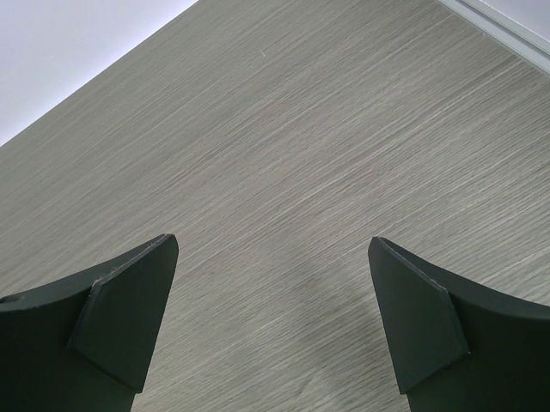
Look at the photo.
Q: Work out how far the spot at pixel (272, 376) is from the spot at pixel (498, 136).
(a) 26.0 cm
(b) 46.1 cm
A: (a)
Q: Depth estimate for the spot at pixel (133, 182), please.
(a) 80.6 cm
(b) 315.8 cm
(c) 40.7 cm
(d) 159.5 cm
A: (c)
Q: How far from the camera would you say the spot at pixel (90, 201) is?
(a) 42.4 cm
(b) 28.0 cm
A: (a)
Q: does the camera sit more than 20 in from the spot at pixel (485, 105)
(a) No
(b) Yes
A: (a)
